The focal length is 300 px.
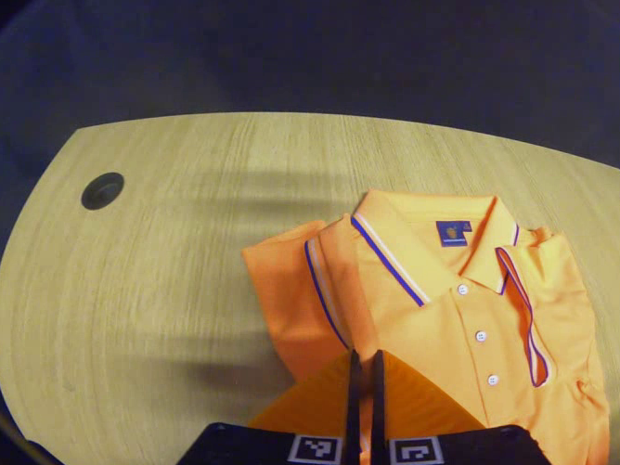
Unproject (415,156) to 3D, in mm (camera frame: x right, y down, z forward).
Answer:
(120, -102, 320)

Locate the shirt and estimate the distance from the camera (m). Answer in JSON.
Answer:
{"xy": [458, 313], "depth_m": 0.202}

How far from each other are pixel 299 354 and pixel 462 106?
371 millimetres

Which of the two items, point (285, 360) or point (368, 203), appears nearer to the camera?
point (285, 360)

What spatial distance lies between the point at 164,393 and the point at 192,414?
2.6 centimetres

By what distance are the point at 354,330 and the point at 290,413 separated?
0.247 feet

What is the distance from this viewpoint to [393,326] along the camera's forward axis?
0.627 ft

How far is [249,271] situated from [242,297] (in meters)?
0.024

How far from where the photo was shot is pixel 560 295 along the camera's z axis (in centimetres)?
20.2

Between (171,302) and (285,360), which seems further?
(171,302)

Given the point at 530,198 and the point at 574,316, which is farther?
the point at 530,198

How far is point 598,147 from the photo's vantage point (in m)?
0.321

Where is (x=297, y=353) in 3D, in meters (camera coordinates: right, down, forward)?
(-0.011, 0.089, 0.181)

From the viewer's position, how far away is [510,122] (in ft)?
1.070

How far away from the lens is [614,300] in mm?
206

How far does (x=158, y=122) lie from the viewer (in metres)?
0.344

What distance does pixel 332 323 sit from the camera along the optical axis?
17.4 centimetres

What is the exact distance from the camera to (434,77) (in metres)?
0.281
